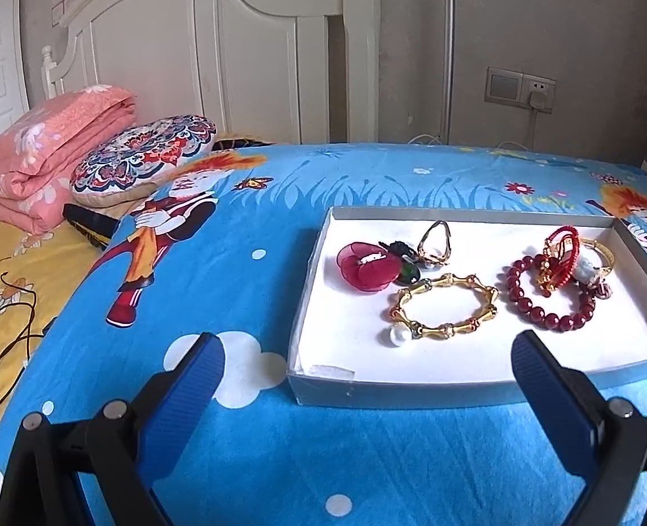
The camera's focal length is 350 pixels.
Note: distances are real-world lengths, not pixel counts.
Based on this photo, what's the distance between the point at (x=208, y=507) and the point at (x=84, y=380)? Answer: 138 millimeters
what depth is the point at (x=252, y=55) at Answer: 788 millimeters
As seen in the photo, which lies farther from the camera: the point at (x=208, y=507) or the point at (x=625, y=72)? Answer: The point at (x=625, y=72)
